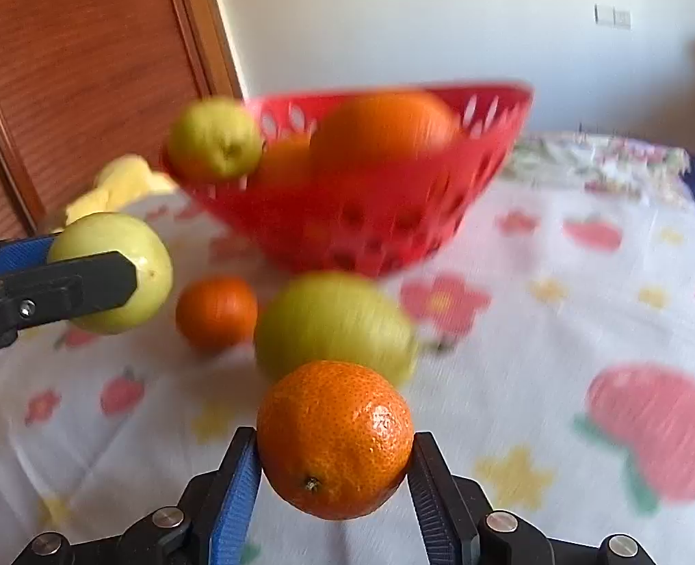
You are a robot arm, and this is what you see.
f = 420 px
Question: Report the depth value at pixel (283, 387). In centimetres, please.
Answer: 10.9 centimetres, roughly.

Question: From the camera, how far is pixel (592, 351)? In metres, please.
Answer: Estimated at 0.188 metres.

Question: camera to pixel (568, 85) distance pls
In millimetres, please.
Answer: Estimated at 1638 millimetres.

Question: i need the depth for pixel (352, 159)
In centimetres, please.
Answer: Approximately 20.4 centimetres.

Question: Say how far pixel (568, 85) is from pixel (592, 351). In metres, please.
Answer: Roughly 1.975 metres.

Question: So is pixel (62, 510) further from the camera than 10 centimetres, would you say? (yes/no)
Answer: Yes.

